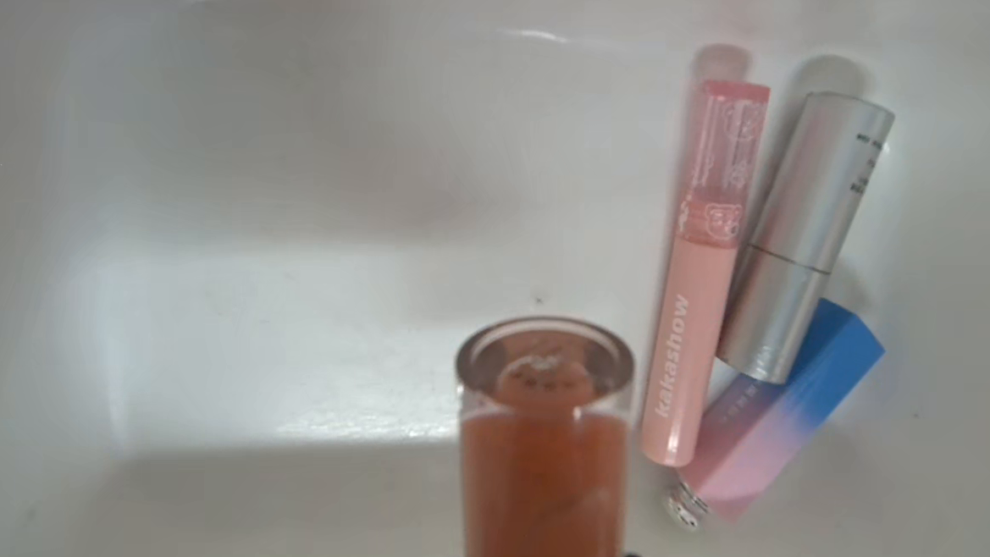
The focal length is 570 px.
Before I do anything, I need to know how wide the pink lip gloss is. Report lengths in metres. 0.017
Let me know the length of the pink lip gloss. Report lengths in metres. 0.102
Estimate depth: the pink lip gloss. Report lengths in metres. 0.145
